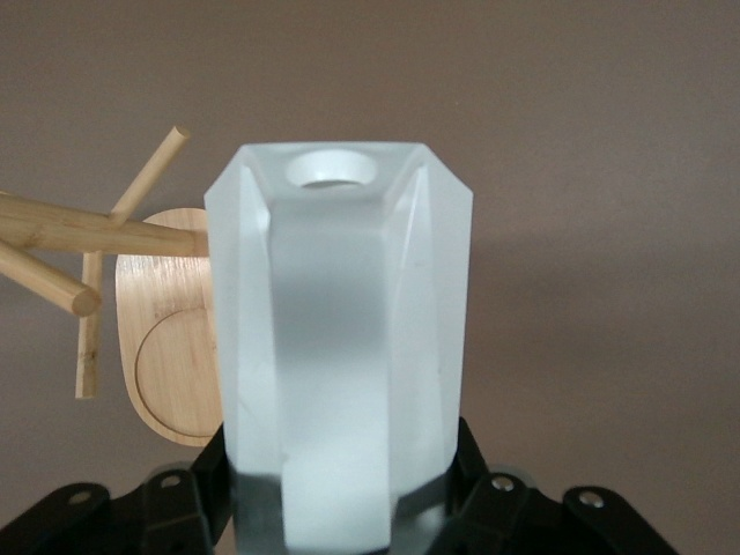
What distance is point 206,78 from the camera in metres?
0.411

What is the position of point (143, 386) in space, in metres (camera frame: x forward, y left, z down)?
(0.412, 0.213, 0.097)

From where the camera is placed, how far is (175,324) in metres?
0.409

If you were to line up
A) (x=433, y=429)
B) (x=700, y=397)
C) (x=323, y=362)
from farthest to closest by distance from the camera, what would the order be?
(x=700, y=397)
(x=433, y=429)
(x=323, y=362)

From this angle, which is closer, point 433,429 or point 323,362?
point 323,362

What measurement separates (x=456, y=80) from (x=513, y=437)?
0.345m

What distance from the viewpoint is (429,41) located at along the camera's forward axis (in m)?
0.415

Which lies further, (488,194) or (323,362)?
(488,194)

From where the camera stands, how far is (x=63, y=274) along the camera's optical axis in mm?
141

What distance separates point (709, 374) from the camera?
435 mm

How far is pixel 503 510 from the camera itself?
10.1cm

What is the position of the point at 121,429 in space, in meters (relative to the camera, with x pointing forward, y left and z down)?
(0.421, 0.238, 0.139)

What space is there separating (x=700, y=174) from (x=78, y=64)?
59.3cm

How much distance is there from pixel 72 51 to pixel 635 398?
2.042 ft

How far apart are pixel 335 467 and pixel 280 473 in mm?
18

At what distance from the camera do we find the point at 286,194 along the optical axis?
0.086 m

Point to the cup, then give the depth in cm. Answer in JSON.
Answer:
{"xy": [340, 335], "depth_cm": 8.8}

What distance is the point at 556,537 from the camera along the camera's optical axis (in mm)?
101
